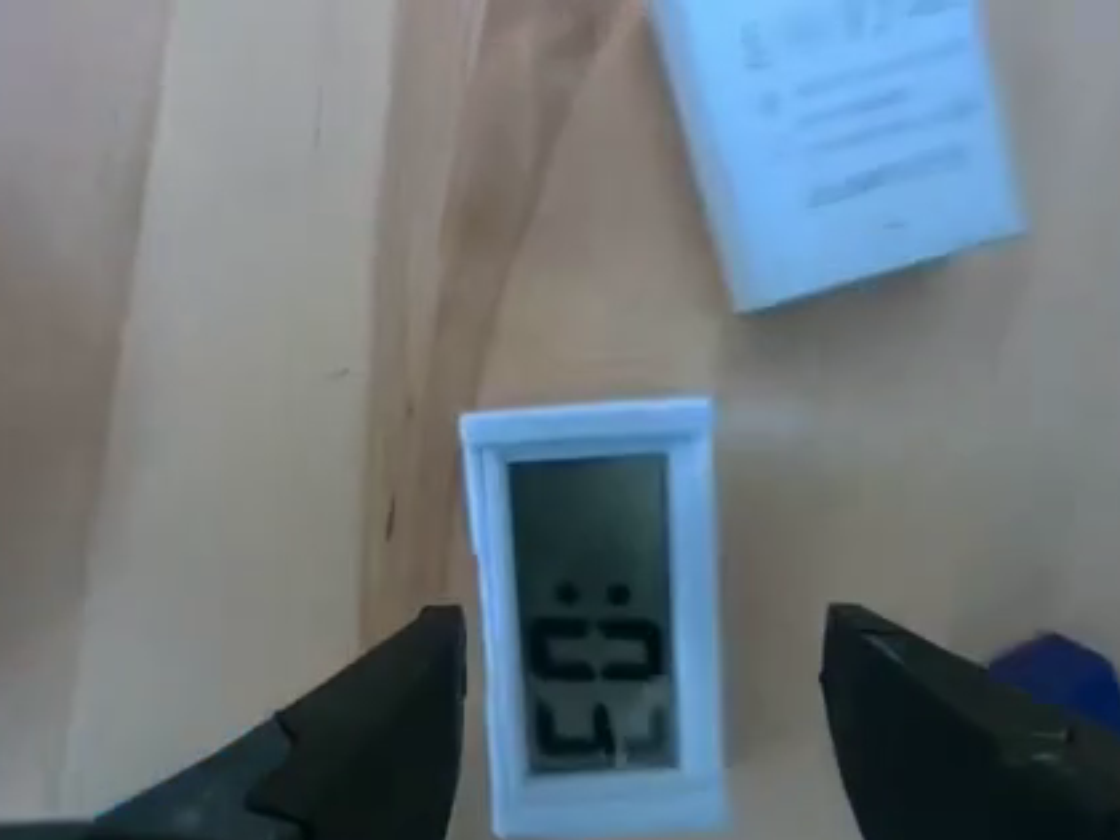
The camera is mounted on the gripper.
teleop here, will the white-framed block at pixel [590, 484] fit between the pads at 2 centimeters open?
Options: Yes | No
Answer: No
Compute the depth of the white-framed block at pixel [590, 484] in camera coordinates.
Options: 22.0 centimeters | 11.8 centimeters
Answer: 11.8 centimeters
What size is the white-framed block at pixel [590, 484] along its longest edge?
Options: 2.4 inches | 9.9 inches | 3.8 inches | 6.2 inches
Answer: 2.4 inches
